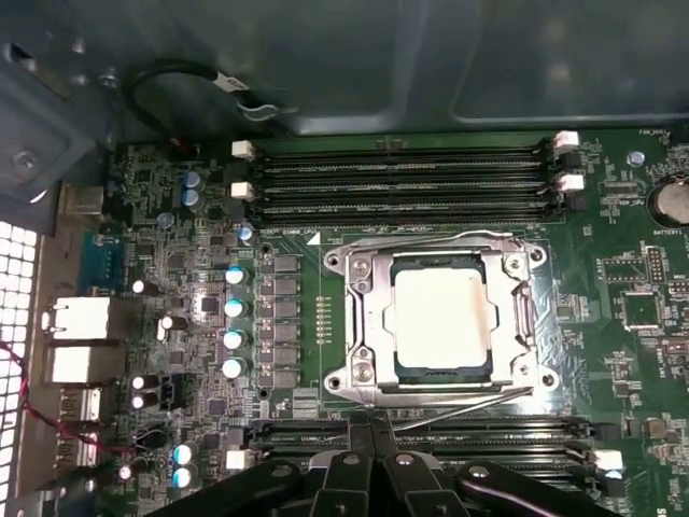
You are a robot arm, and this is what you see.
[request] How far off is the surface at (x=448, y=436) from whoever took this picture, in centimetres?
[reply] 18.2 centimetres
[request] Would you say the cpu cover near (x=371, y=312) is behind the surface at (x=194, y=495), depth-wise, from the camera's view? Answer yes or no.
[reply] yes
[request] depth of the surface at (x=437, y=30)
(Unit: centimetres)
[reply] 14.4 centimetres
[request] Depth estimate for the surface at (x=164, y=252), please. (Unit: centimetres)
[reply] 20.4 centimetres
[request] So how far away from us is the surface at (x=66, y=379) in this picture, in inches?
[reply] 6.6 inches
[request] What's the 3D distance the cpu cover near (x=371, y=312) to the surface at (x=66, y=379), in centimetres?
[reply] 12.7 centimetres
